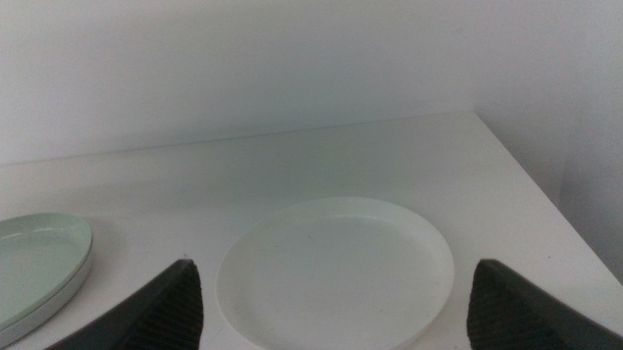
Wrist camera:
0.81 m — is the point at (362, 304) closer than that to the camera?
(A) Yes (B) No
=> A
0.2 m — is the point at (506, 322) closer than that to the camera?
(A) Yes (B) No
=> A
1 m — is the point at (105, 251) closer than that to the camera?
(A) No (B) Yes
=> B
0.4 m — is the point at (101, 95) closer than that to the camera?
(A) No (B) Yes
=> A
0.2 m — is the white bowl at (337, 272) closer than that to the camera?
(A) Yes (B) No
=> B
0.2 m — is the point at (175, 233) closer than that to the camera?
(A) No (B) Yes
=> A
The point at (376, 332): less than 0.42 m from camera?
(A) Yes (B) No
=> A
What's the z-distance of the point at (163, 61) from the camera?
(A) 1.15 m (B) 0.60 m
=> B
